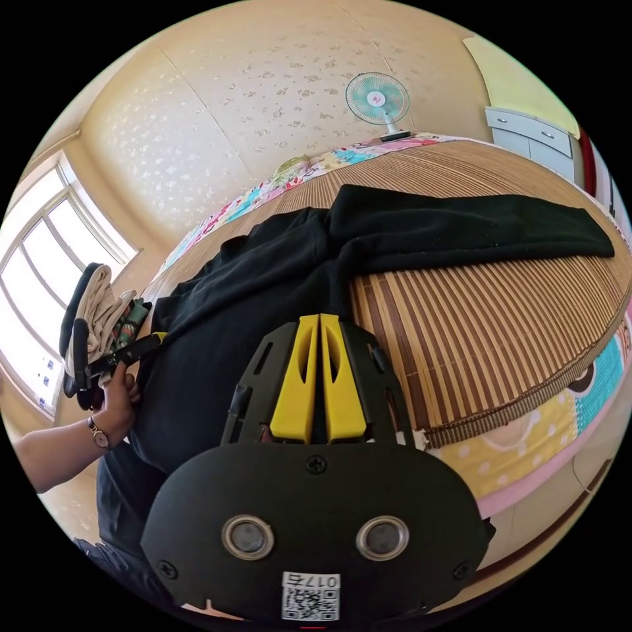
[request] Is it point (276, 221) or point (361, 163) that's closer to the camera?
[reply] Point (276, 221)
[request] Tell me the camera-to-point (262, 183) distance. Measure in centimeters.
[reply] 119.8 centimeters
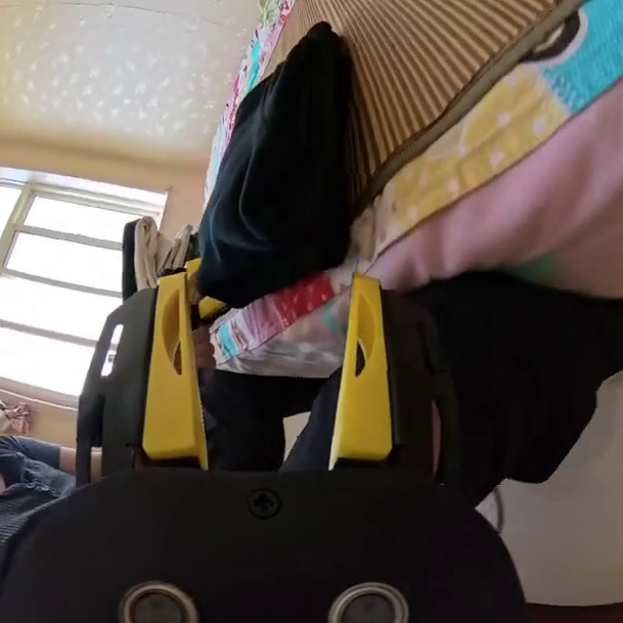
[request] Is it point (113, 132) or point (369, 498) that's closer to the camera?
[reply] Point (369, 498)
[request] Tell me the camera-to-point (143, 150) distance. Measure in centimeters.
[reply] 191.1 centimeters
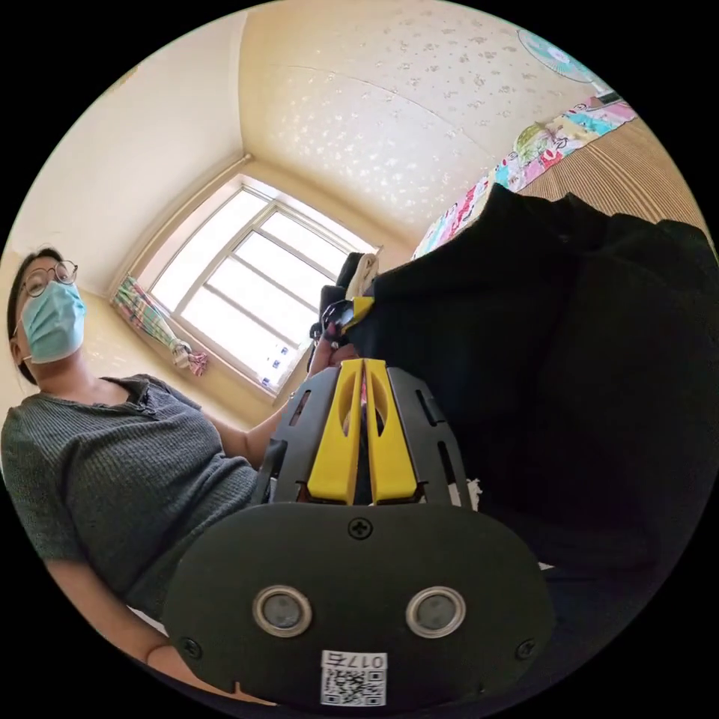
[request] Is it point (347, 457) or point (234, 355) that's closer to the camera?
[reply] Point (347, 457)
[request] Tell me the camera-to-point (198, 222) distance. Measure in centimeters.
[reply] 178.2 centimeters
